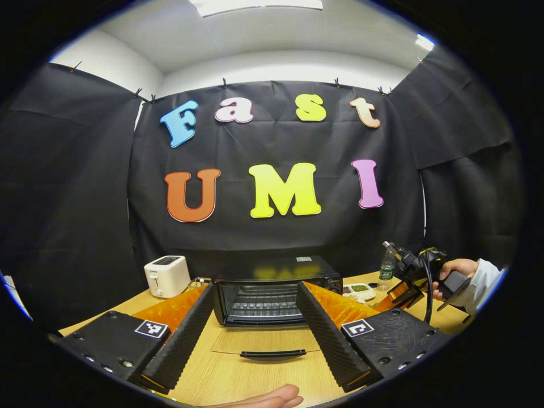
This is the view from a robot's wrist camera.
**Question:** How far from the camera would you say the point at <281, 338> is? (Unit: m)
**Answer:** 0.334 m

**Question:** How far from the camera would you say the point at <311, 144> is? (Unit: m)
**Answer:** 0.863 m

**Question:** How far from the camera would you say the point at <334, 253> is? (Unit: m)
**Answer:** 0.774 m

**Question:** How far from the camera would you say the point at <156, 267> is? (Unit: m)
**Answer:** 0.497 m

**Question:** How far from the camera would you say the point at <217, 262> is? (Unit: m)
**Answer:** 0.763 m

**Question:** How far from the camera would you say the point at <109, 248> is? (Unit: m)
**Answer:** 0.581 m

